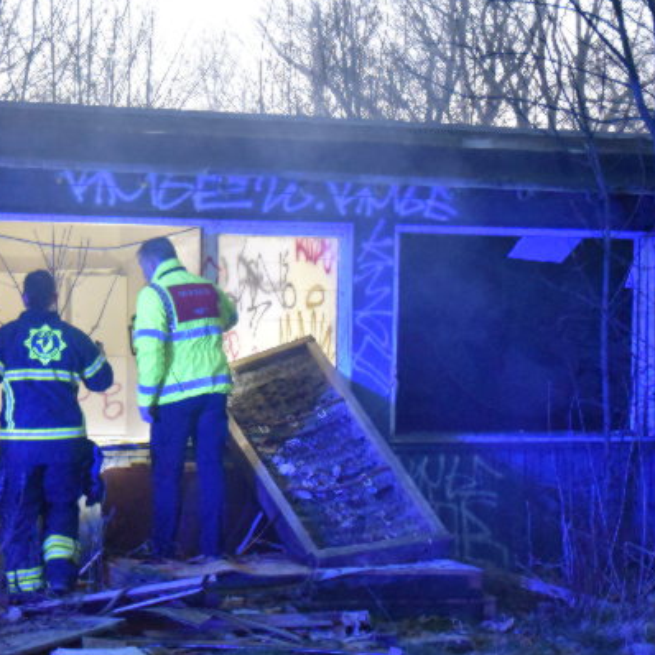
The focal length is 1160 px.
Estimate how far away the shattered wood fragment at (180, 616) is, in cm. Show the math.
Edges: (147, 608), (215, 623)
Real size ~ 36.2 cm
Size in pixels = sqrt((215 - 147)**2 + (623 - 608)**2) = 70 px
Distance = focal length * real size / size in pixels = 1160 * 36.2 / 70 = 599.9 cm
